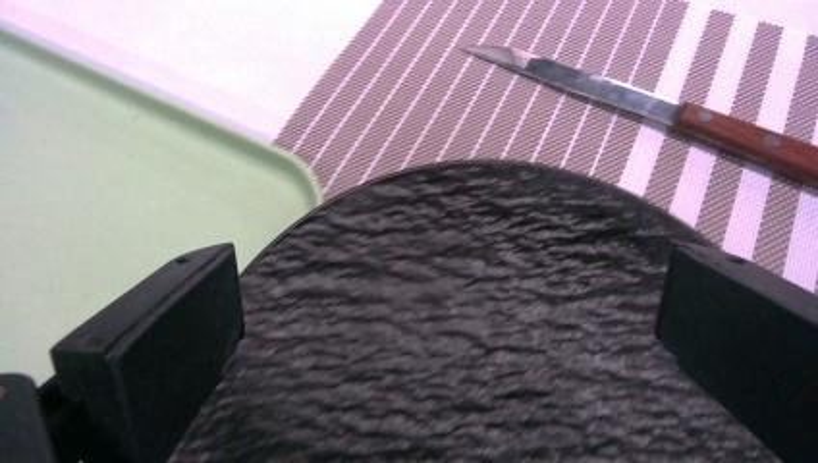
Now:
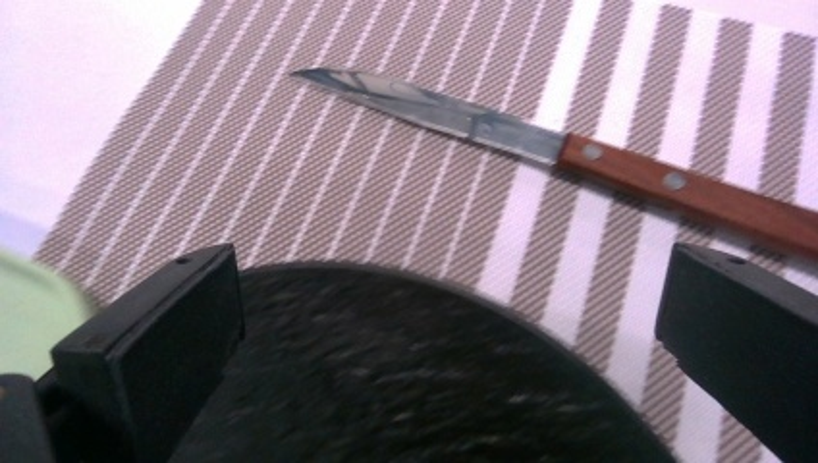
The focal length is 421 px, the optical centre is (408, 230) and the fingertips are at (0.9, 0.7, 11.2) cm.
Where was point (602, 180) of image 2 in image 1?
[711, 139]
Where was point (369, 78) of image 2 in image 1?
[523, 55]
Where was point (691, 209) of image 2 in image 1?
[786, 163]
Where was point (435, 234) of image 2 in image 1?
[576, 167]
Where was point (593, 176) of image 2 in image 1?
[703, 136]
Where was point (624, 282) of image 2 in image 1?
[725, 215]
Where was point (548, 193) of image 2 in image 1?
[666, 147]
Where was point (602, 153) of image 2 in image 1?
[713, 117]
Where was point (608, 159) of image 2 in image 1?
[718, 122]
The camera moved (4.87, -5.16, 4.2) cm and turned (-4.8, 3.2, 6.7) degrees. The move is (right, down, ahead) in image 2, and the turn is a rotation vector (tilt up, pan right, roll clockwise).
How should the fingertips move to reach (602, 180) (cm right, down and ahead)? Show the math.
Match in image 1: (711, 139)
Lens distortion: small
Without the rotation = (711, 139) rotated by (4.8, -3.2, -6.7) degrees = (669, 72)
Parallax in y = 72 - 180 = -108 px
Pixels from centre = 72 - 230 = -158 px
Depth = (focal length * move down - pixels from centre * move ahead) / parallax = (421 * (-5.16) - (-158) * 4.2) / (-108) = (-2172.36 - (-663.6)) / (-108) = -1508.76 / (-108) = 14.0 cm
Right of the camera = (x - centre x) * depth / focal length = (602 - 408) * 14.0 / 421 = 6.5 cm
Down from the camera = (y - centre y) * depth / focal length = (180 - 230) * 14.0 / 421 = -1.7 cm
From the fingertips = (right, down, depth) - fingertips = (6.5, -1.7, 14.0) - (0.9, 0.7, 11.2) = (5.6, -2.4, 2.8) cm
Would the fingertips close on that exact spot? no
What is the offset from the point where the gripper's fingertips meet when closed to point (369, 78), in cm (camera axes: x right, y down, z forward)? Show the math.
Match in image 1: (523, 55)
Lens distortion: small
Without the rotation = (523, 55) rotated by (4.8, -3.2, -6.7) degrees = (479, 3)
Parallax in x = 479 - 369 = 110 px
Pixels from centre = 479 - 408 = 71 px
Depth = (focal length * move right - pixels from centre * move ahead) / parallax = (421 * 4.87 - 71 * 4.2) / 110 = (2050.27 - 298.2) / 110 = 1752.07 / 110 = 15.9 cm
Right of the camera = (x - centre x) * depth / focal length = (369 - 408) * 15.9 / 421 = -1.5 cm
Down from the camera = (y - centre y) * depth / focal length = (78 - 230) * 15.9 / 421 = -5.7 cm
From the fingertips = (right, down, depth) - fingertips = (-1.5, -5.7, 15.9) - (0.9, 0.7, 11.2) = (-2.4, -6.4, 4.7) cm
Would the fingertips close on that exact spot? no
